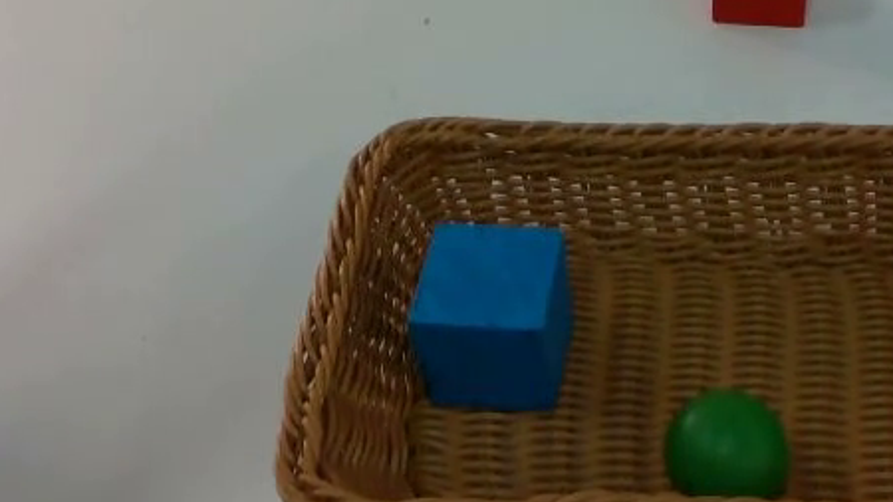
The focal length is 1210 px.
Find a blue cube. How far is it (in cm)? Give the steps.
Pixel: (491, 314)
Endpoints: (491, 225), (491, 409)
Span in the image = 409 - 225 = 184 px
Physical span ≈ 7.0 cm
Depth = focal length × physical span / span in the image = 1210 × 7.0 / 184 = 46.0 cm
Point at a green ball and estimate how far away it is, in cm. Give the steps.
Pixel: (725, 443)
Endpoints: (665, 443), (786, 443)
Span in the image = 786 - 665 = 121 px
Physical span ≈ 4.2 cm
Depth = focal length × physical span / span in the image = 1210 × 4.2 / 121 = 42.0 cm
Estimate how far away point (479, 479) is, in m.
0.45
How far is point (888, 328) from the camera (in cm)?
49.0
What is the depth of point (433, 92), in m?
0.62
